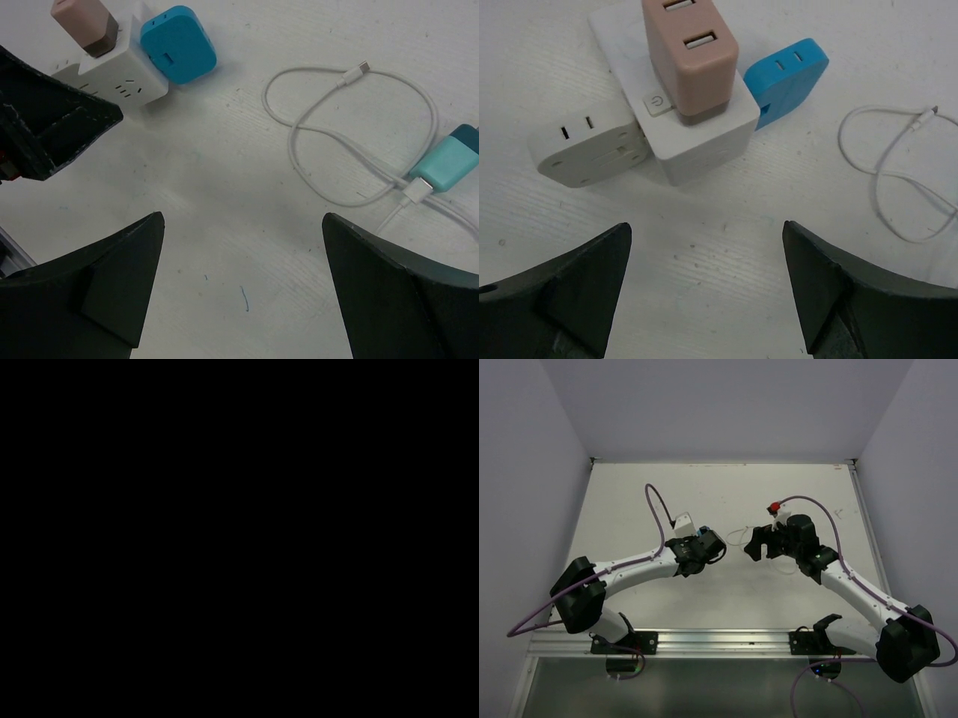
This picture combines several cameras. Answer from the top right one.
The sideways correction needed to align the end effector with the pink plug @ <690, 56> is 0.3 centimetres to the left.
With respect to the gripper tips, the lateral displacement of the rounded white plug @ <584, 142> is 6.0 centimetres to the left.
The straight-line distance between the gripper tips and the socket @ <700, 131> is 5.0 centimetres.
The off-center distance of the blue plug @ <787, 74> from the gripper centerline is 4.4 centimetres to the right.
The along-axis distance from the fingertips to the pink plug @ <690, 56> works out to 2.2 centimetres.
